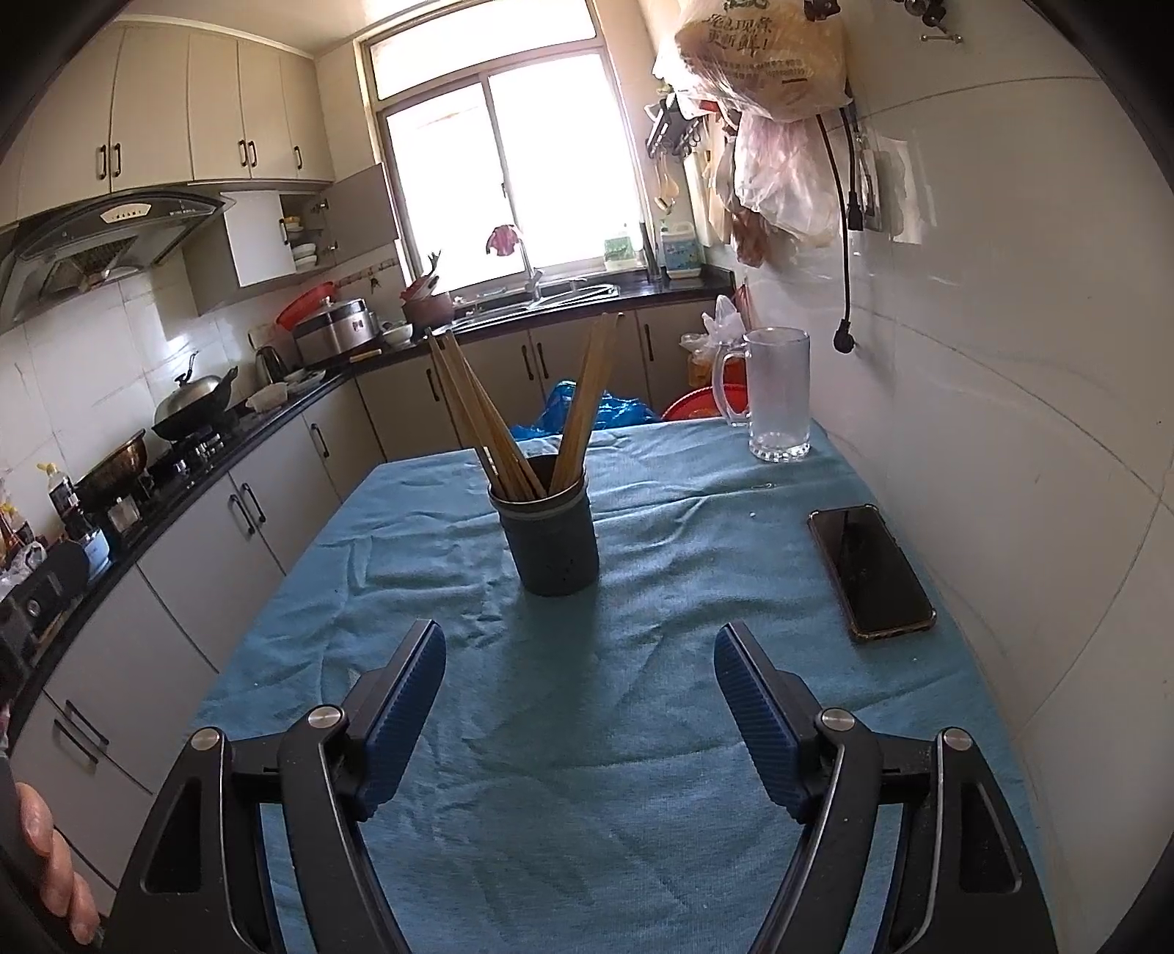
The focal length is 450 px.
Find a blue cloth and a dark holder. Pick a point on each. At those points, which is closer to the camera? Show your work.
Blue cloth: pixel (580, 800), depth: about 23.3 cm
Dark holder: pixel (552, 534), depth: about 35.6 cm
Compare the depths: 23.3 < 35.6
Answer: blue cloth
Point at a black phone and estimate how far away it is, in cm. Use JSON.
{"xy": [882, 597], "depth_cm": 29.8}
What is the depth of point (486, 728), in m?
0.289
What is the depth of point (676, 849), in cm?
19.4
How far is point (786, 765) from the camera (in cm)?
6.7
